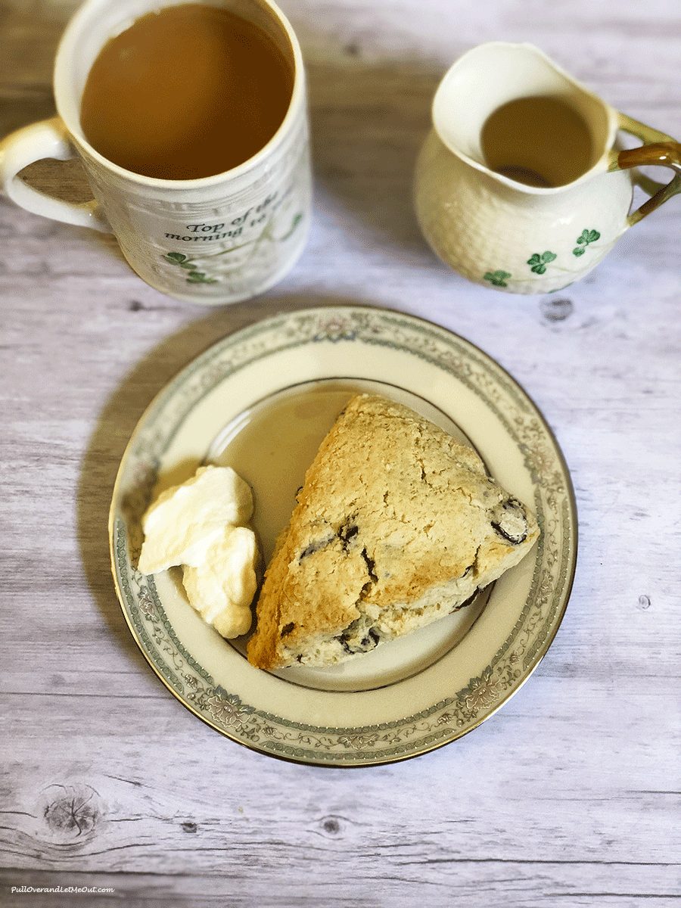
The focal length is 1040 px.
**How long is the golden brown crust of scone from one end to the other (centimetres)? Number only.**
10.1

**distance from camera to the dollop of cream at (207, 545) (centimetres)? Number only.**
36.6

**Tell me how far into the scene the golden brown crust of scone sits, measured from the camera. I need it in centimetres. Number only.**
35.0

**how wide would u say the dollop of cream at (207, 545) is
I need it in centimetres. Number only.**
4.2

